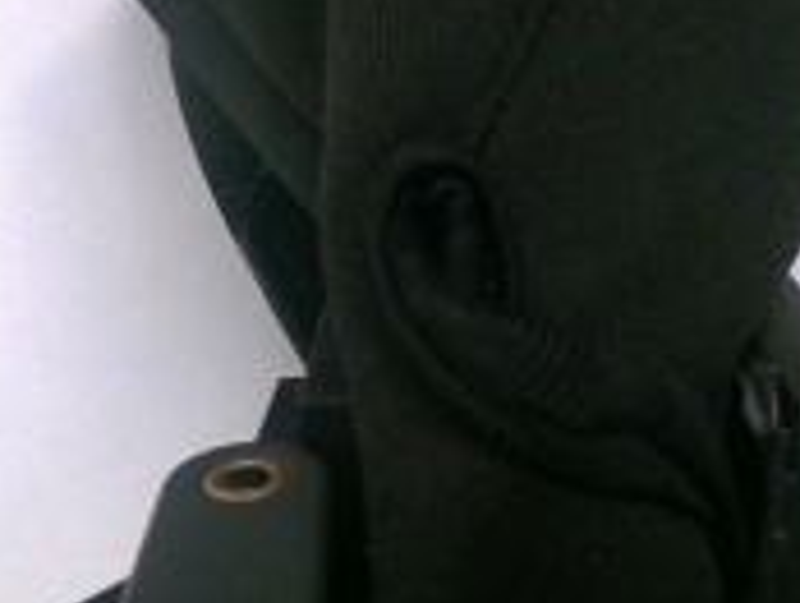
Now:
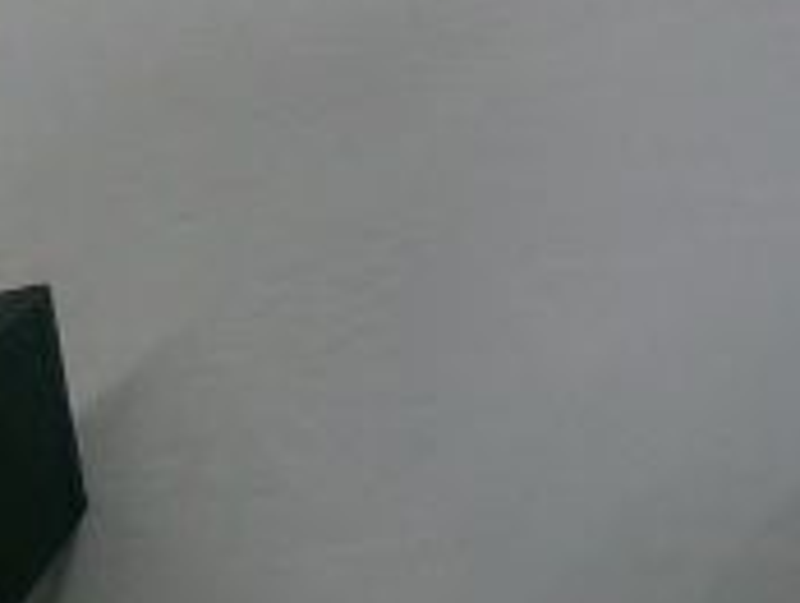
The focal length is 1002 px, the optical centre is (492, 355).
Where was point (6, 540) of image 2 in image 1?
on the gripper
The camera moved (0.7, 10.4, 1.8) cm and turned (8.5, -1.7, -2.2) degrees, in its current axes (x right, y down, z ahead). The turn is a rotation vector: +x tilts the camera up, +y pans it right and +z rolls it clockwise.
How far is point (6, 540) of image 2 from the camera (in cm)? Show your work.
Match in image 1: it moves with the camera, so can't triangulate
Depth by eye ≈ 7.7 cm
